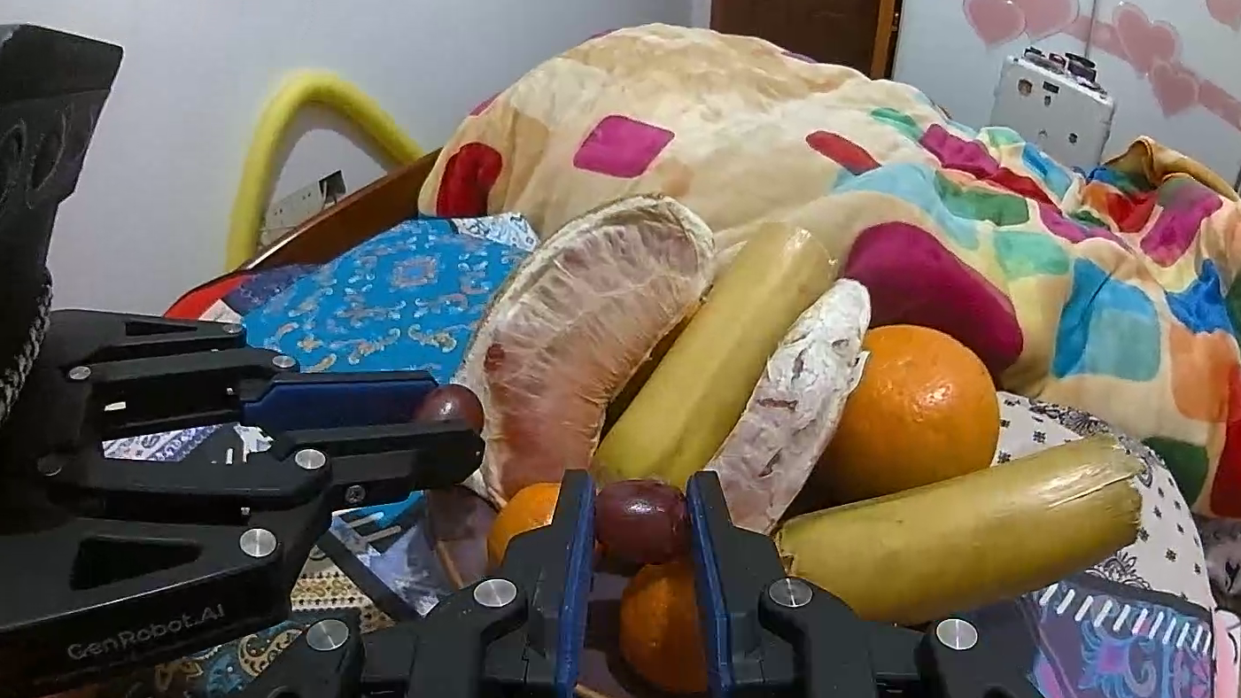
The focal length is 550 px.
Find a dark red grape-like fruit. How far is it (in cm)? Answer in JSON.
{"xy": [642, 519], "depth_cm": 11.8}
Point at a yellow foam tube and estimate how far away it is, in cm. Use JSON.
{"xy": [307, 87], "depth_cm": 94.0}
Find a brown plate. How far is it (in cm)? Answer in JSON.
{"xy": [461, 519], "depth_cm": 15.6}
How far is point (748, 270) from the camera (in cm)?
17.0
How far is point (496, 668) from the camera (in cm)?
6.7
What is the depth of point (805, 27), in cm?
212.0
